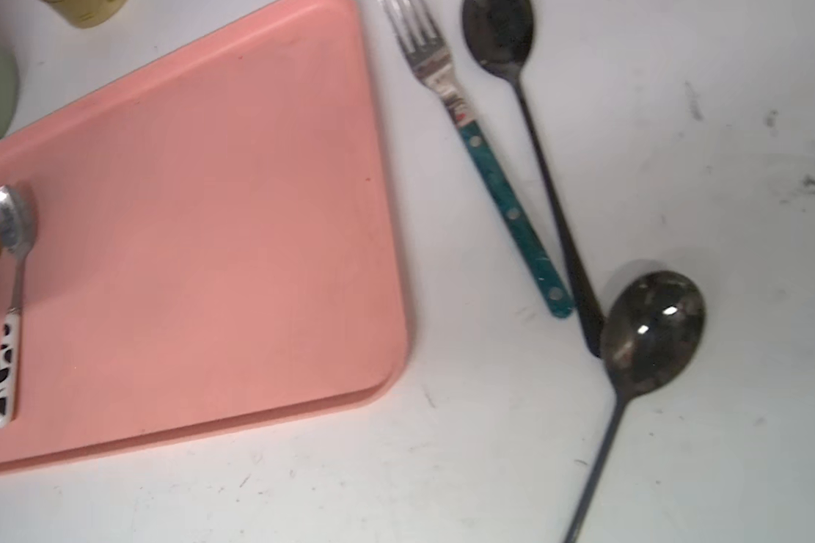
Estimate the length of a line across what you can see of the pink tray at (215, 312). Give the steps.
Physical size: about 27.2 cm
Opposite edges: (123, 78), (187, 438)
Size in the image = sqrt((187 - 123)^2 + (438 - 78)^2) = 366 px
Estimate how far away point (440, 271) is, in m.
0.279
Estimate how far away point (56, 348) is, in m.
0.372
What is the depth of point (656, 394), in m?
0.232
